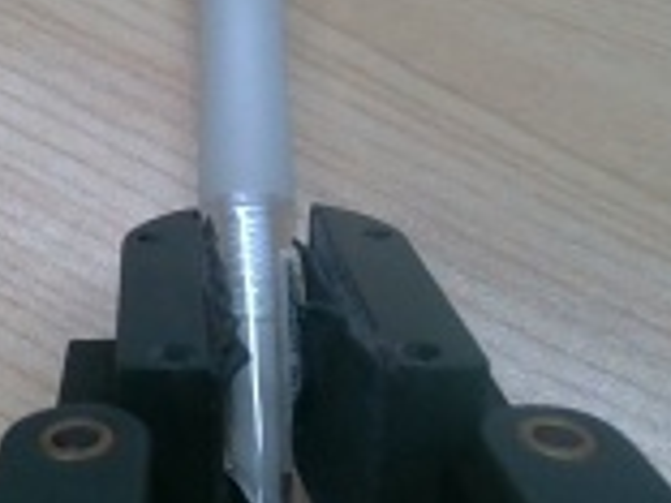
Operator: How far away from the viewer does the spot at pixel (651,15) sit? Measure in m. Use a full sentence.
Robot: The camera sees the spot at pixel (651,15) at a depth of 0.133 meters.
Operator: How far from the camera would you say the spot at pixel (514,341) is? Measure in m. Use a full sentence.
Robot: The range from the camera to the spot at pixel (514,341) is 0.116 meters.
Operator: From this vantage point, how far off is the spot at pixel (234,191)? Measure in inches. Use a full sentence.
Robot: Relative to the camera, the spot at pixel (234,191) sits at a depth of 3.8 inches.
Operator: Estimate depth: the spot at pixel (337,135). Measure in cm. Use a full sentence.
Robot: Seen from the camera, the spot at pixel (337,135) lies at a depth of 12.4 centimeters.
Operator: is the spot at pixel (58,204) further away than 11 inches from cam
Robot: No.
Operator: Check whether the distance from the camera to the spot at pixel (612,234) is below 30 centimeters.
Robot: Yes.
